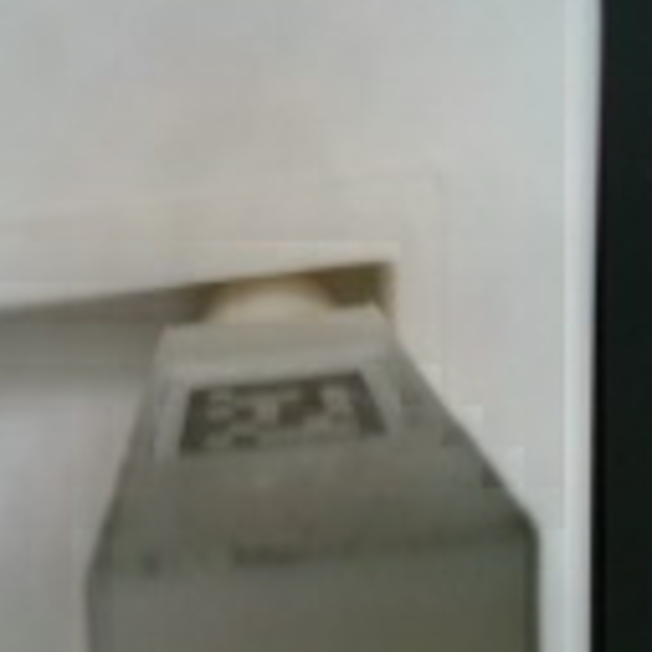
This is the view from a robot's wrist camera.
How far does the camera sit from the point at x=202, y=7 in cm? Digits only.
10.8
Find the real distance, not the image one, between the point at x=587, y=110 and the point at x=577, y=423. [cm] Digits only.
2.4
For this image, determine the depth of the point at x=84, y=197. [cm] Digits only.
11.1
Please compute the straight-line distance between the point at x=84, y=197 and the point at x=202, y=7. [cm] Digits only.
2.2
camera to the point at x=7, y=469 distance pls
[cm] Digits only.
14.1
